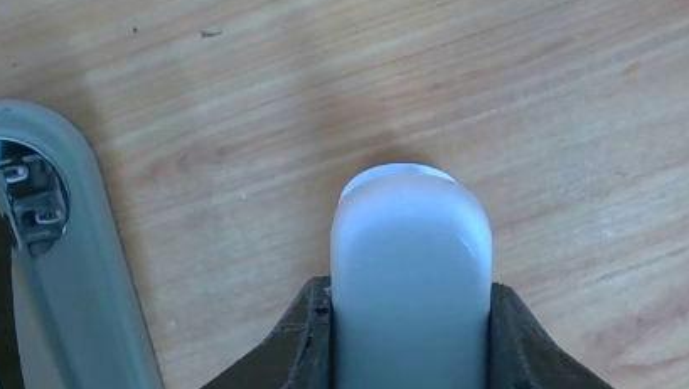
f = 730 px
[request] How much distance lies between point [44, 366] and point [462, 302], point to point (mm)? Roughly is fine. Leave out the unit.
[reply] 83
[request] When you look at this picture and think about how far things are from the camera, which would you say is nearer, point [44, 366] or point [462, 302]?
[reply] point [462, 302]
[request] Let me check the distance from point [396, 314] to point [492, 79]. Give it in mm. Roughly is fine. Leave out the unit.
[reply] 72
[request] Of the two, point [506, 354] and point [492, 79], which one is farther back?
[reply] point [492, 79]
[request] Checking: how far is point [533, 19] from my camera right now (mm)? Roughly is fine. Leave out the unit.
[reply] 167
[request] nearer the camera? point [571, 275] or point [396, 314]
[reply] point [396, 314]
